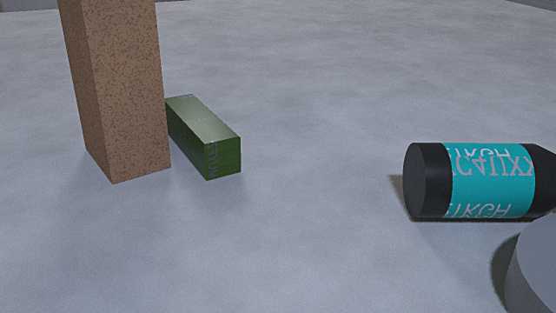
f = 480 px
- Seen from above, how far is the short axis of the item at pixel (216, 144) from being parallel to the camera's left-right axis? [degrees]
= 30
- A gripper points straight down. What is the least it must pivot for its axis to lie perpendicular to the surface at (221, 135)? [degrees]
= 1
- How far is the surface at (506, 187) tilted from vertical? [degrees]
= 21
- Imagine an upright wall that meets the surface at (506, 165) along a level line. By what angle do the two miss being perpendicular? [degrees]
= 37
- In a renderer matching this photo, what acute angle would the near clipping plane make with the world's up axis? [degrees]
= 29
